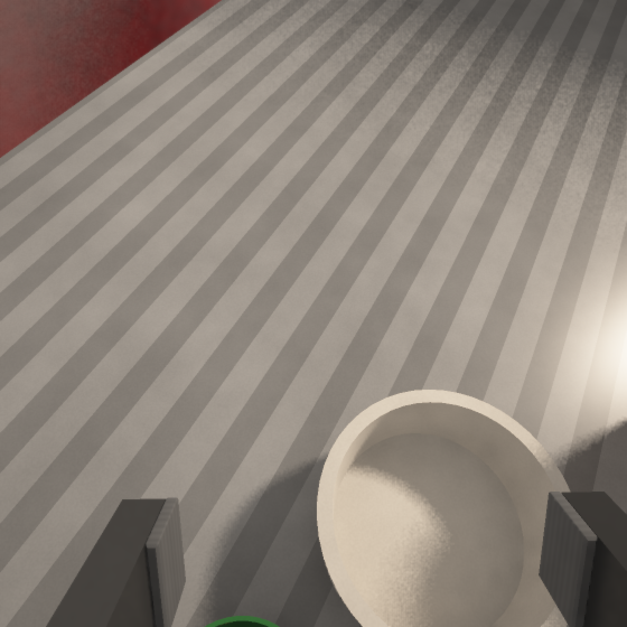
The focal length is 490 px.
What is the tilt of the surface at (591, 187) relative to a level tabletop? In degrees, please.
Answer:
0 deg
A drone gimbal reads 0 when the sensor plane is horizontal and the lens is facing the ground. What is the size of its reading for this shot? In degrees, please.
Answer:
33 deg
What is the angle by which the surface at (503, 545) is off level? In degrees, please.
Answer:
0 deg
